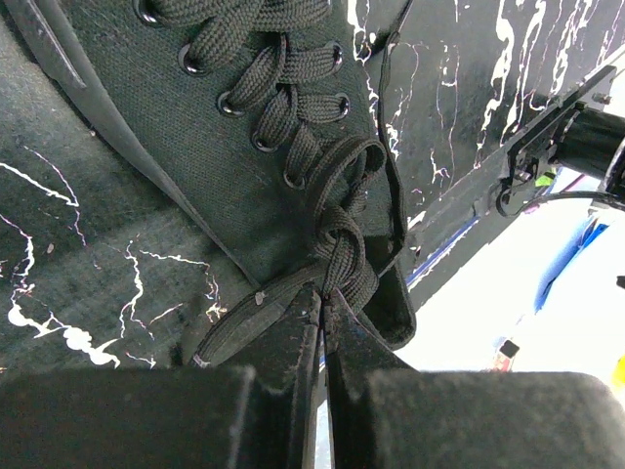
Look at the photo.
The depth of the spot at pixel 72,139 exceeds that of the spot at pixel 118,46 by 3.3 cm.
The spot at pixel 357,210 appears at a camera distance of 15.3 cm.
The distance from the camera to the spot at pixel 345,239 is 14.6 cm.
Comparing the spot at pixel 433,23 with the spot at pixel 484,109, the nearer to the camera is the spot at pixel 433,23.
The spot at pixel 519,242 is at a depth of 53.1 cm.
